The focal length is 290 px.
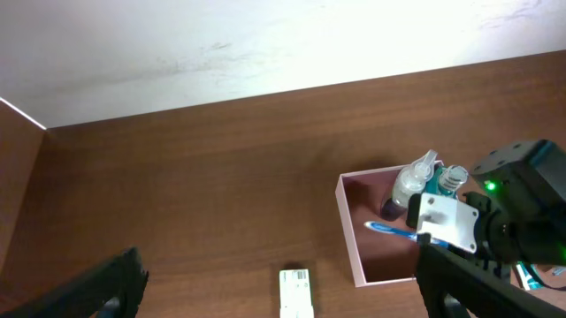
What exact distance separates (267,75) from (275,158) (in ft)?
0.674

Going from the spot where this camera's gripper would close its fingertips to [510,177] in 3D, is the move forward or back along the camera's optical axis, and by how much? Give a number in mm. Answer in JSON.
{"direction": "forward", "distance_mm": 167}

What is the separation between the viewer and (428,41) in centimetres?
66.9

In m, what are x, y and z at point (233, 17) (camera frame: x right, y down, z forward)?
(-0.098, -0.275, 0.551)

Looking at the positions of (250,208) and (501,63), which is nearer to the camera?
(250,208)

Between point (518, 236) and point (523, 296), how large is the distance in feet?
0.996

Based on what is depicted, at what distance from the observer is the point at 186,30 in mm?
561

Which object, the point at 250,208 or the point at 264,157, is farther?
the point at 264,157

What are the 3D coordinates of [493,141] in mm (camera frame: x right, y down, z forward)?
(471, -40, 642)

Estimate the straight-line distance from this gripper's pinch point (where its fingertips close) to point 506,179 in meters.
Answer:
0.270

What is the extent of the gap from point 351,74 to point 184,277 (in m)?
0.604

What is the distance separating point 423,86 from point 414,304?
51.3cm

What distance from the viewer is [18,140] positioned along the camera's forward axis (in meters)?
0.682

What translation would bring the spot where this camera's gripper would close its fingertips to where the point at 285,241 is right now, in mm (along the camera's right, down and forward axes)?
(2, 130, 479)

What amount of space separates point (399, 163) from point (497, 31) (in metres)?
0.398

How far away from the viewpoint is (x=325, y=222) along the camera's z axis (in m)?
0.587

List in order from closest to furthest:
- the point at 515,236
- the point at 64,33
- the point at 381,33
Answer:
the point at 515,236, the point at 64,33, the point at 381,33

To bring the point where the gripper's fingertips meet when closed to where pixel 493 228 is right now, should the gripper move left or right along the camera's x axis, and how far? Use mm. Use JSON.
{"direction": "right", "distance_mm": 238}

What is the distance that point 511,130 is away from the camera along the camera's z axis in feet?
2.142

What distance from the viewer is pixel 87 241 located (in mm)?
606

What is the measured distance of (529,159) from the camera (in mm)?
247

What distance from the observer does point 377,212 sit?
1.921 feet

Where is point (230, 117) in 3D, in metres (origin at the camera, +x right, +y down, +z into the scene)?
(-0.138, -0.108, 0.728)

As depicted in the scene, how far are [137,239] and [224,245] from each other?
0.188 meters

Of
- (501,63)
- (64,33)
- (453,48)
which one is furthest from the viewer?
(501,63)

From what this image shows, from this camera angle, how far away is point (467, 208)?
351 millimetres

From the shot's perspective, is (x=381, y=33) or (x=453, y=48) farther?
(x=453, y=48)
